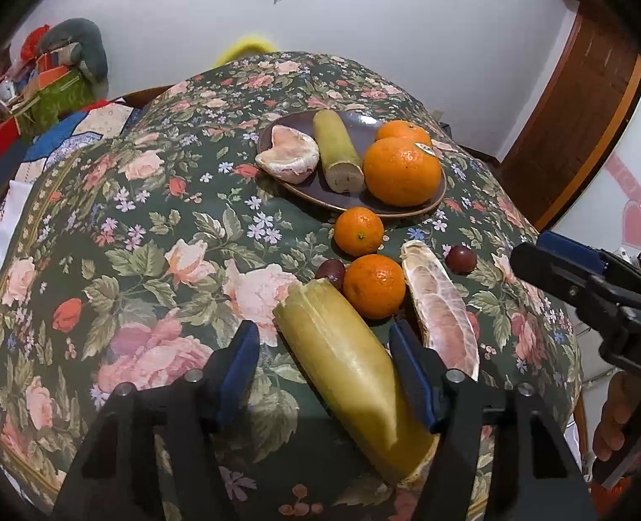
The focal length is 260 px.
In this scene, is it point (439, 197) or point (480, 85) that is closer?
point (439, 197)

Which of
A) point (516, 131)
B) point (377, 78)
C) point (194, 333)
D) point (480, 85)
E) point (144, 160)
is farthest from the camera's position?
point (516, 131)

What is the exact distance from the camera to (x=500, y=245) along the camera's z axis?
0.714 feet

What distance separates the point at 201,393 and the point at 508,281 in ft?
0.805

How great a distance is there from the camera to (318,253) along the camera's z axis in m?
0.175

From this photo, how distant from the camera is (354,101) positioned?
0.442 metres

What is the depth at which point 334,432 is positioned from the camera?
0.335 ft

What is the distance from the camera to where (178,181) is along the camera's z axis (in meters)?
0.184

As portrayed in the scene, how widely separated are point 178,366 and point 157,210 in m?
0.119

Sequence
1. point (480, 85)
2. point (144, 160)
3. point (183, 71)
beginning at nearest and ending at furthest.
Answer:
point (144, 160), point (183, 71), point (480, 85)

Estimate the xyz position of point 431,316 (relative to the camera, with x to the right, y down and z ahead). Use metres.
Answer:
(0.056, 0.029, 0.121)

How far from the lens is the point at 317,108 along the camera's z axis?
389 millimetres

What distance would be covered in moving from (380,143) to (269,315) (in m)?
0.154

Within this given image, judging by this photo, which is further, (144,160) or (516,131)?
(516,131)

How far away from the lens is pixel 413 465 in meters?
0.073

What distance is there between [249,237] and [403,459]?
15.8 centimetres

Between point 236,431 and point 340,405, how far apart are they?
4.9 centimetres

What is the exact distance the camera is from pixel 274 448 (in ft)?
0.299

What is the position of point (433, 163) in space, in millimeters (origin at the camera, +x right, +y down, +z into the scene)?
(88, -76, 178)

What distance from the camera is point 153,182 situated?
0.574 feet

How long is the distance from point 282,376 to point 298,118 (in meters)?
0.269

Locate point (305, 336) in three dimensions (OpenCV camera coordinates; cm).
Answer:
(-0.7, 3.3, 11.0)

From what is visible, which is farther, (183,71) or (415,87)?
(415,87)
